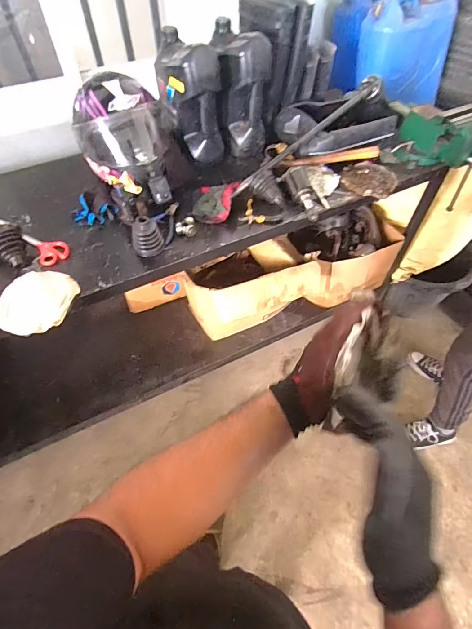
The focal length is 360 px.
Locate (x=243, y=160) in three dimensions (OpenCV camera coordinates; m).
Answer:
(0.026, -0.535, 1.236)

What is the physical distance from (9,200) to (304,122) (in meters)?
0.980

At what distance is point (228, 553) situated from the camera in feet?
4.334

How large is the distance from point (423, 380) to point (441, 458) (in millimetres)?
336

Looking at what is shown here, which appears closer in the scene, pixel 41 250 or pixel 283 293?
pixel 41 250

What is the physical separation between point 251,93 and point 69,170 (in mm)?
660

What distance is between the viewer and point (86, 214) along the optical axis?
102.1cm

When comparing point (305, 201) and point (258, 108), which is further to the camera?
point (258, 108)

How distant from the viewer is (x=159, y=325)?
1588 millimetres

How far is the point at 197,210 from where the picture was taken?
1.023m

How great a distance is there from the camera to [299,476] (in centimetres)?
143.4

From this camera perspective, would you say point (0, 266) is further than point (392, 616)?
Yes

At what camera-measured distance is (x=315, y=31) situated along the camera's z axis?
5.578 feet

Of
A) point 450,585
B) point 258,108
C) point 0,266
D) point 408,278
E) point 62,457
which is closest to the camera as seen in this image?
point 0,266

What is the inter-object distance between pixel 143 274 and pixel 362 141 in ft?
2.703

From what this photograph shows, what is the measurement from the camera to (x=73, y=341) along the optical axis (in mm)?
1468

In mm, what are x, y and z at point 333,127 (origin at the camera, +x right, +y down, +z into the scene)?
(307, -587, 1118)

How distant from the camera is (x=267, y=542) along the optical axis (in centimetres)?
133.4

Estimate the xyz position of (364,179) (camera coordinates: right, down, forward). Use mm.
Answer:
(400, -423, 1110)

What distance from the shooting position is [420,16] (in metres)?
1.386

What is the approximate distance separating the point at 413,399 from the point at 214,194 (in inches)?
52.17

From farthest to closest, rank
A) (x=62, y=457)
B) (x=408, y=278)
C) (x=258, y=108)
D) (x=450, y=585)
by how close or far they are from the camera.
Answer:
(x=408, y=278) → (x=62, y=457) → (x=450, y=585) → (x=258, y=108)

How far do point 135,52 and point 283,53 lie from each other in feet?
2.687
